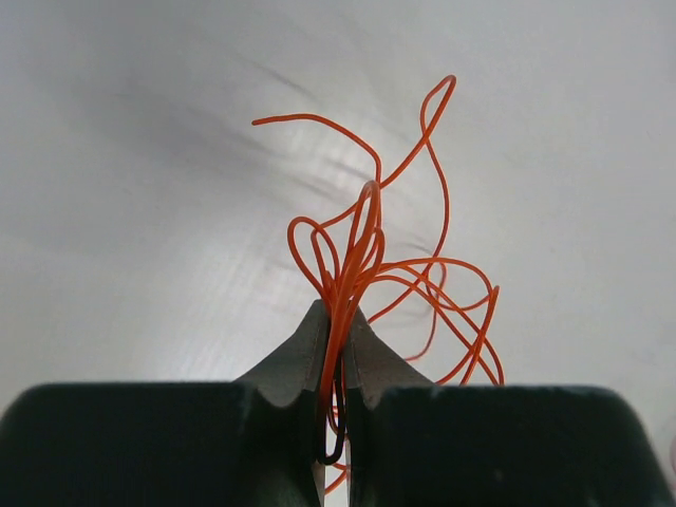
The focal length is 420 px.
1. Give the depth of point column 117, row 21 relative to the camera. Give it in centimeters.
Estimated at 15.4 cm.
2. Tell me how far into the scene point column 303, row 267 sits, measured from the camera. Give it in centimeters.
Approximately 21.6 cm.
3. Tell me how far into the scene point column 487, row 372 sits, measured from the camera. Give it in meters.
That's 0.294 m.
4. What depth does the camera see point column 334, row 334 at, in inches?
4.2 in or so.
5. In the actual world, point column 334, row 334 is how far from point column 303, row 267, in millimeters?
They're about 112 mm apart.
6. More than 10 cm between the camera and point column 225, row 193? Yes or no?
yes
